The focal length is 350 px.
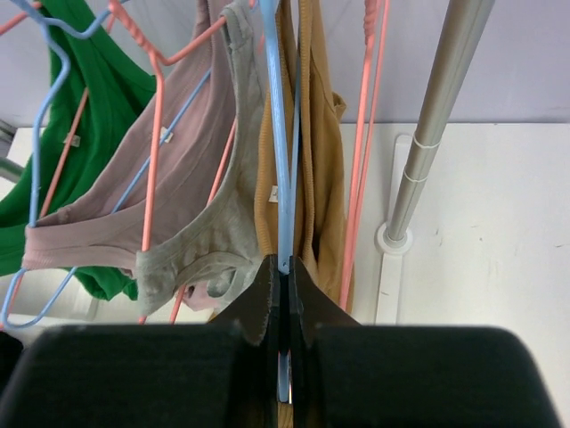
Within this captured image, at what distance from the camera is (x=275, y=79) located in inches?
5.18

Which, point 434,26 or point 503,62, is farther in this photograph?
point 503,62

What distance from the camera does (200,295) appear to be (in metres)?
0.525

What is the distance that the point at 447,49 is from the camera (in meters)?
0.187

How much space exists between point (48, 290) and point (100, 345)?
0.737 meters

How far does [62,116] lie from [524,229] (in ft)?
2.096

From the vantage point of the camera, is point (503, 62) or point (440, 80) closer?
point (440, 80)

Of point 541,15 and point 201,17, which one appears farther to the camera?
point 541,15

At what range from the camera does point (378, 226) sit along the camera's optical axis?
579 mm

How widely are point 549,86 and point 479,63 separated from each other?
128 mm

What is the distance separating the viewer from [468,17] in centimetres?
16.7

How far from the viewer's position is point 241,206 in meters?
0.316

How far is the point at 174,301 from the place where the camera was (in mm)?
586

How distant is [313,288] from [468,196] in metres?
0.554

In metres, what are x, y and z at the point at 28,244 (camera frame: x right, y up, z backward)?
(-0.192, -0.020, -0.254)

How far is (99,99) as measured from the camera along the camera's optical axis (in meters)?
0.366

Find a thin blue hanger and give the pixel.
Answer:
[278, 134]

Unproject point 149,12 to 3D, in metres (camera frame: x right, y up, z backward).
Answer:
(-0.182, 0.267, -0.450)
